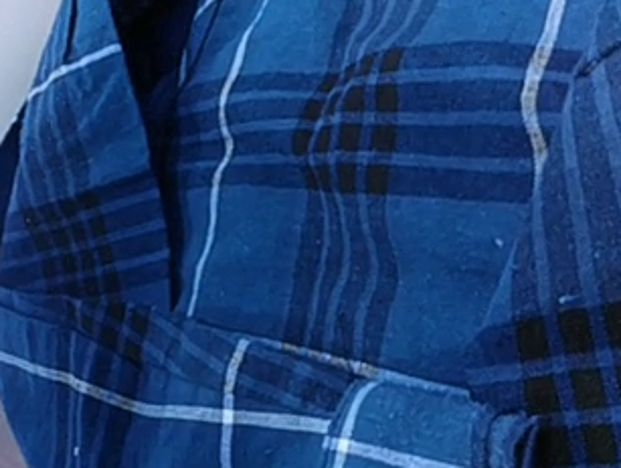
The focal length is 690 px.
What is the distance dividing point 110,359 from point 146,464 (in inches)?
1.41

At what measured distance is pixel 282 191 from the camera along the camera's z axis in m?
0.19

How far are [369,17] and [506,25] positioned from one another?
0.165 ft

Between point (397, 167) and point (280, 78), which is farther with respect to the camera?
point (280, 78)

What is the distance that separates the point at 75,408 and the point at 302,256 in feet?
0.31

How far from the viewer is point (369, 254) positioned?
0.541 ft

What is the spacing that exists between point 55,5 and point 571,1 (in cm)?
33.7

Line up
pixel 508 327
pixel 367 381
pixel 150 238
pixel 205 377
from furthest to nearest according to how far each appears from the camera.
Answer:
pixel 150 238
pixel 205 377
pixel 367 381
pixel 508 327

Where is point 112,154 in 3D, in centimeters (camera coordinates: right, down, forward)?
(-6.9, -2.8, 23.3)

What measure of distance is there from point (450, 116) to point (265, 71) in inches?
2.82

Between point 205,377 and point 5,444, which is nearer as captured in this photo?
point 205,377

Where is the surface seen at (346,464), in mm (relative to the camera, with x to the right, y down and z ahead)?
(8, 50, 144)

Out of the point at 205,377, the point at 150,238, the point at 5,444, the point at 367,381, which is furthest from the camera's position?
the point at 5,444

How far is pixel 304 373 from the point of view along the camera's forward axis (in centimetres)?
16.5

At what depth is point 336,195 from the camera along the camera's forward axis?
174mm

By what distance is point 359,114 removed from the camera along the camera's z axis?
6.68 inches

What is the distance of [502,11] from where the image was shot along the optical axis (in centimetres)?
15.2

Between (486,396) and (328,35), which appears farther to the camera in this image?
(328,35)

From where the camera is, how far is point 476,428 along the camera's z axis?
123 millimetres

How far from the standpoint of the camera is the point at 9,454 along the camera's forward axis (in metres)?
0.37

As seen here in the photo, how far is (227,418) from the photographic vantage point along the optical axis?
6.93 inches

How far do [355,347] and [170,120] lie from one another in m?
0.12

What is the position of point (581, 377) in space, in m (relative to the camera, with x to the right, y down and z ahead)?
(0.046, 0.024, 0.109)
